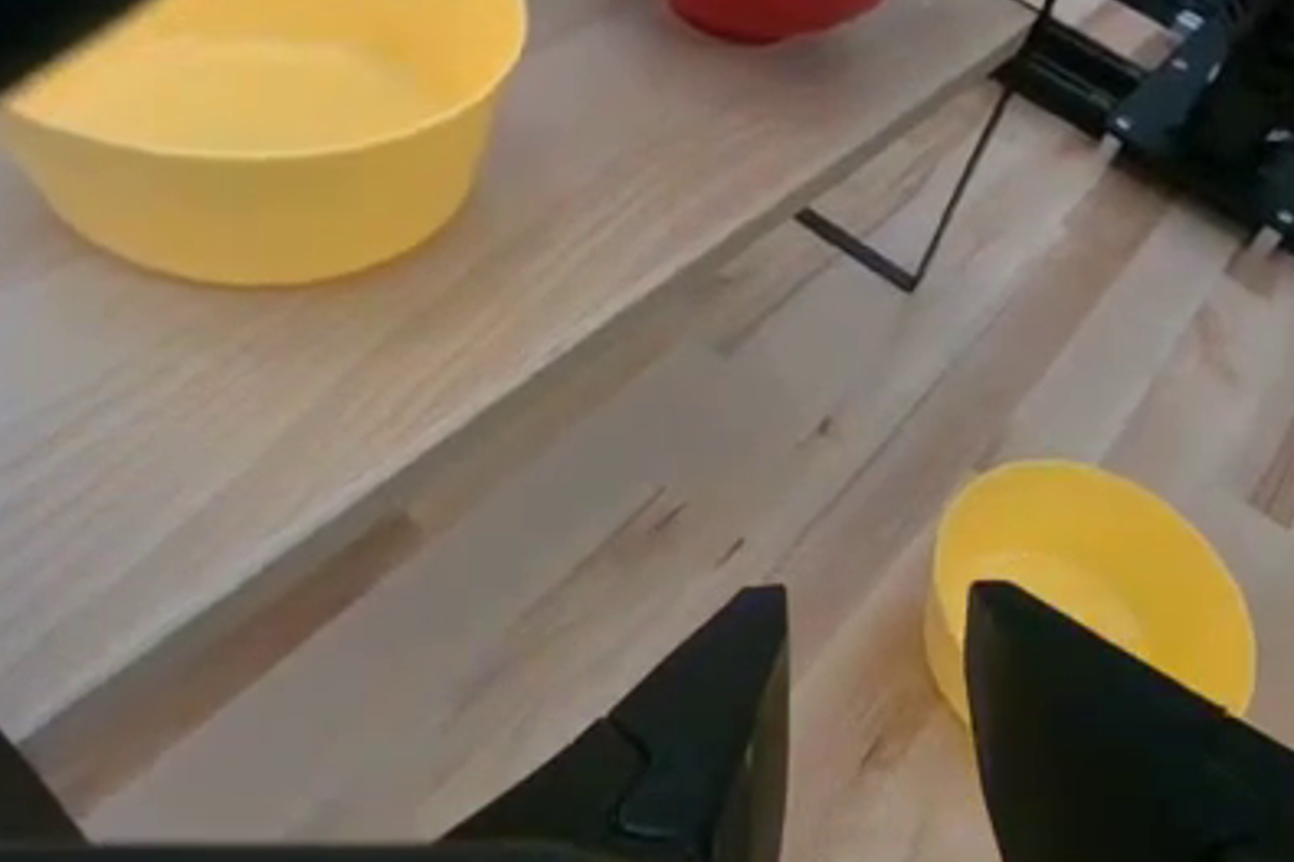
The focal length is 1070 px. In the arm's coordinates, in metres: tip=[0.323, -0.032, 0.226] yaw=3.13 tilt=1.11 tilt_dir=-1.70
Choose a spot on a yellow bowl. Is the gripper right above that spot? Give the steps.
Yellow bowl: at (247, 195)
Where the gripper would land: below the picture
Offset right in the picture ~ -0.108 m
Offset up in the picture ~ 0.120 m
Picture right, in the arm's axes = (cos(yaw), sin(yaw)) = (cos(3.13), sin(3.13)) = (-1.000, 0.012)
Picture up, in the arm's axes = (-sin(yaw), cos(yaw)) = (-0.012, -1.000)
Move = offset right * picture right + offset up * picture up = -0.108 * (-1.000, 0.012) + 0.120 * (-0.012, -1.000) = (0.107, -0.121) m
New position = tip + move = (0.323, -0.032) + (0.107, -0.121) = (0.430, -0.153) m
Length of the move = sqrt(0.107**2 + (-0.121)**2) = 0.162 m
Lined up (within 0.02 m)? 0.162 >= 0.02, so no
